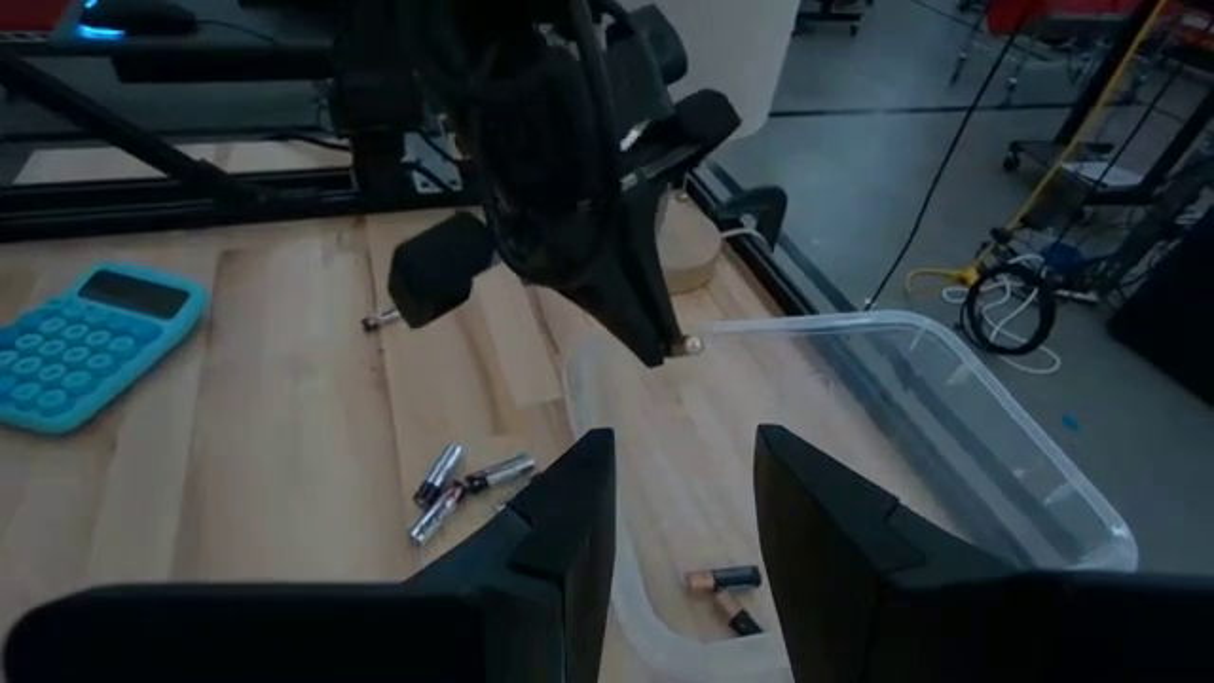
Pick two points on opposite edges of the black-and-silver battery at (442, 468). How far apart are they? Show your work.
Real span: about 4.9 cm
Edges: (420, 505), (458, 445)
Span in pixels = sqrt((458 - 420)^2 + (505 - 445)^2) = 71 px
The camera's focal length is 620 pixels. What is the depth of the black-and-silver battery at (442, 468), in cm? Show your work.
Depth = focal length * real span / span in pixels = 620 * 4.9 / 71 = 42.8 cm
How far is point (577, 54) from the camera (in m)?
0.229
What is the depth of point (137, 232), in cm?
60.0
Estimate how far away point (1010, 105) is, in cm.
379.4
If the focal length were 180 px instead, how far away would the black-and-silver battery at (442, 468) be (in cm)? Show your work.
Depth = focal length * real span / span in pixels = 180 * 4.9 / 71 = 12.4 cm
